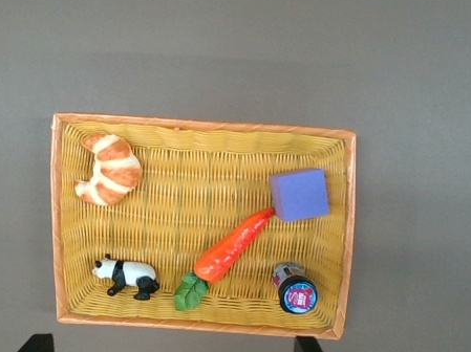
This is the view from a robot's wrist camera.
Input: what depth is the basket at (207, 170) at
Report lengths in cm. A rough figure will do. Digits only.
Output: 59
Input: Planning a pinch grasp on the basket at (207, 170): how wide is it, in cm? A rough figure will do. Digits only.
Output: 28
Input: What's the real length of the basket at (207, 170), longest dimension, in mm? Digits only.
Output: 397
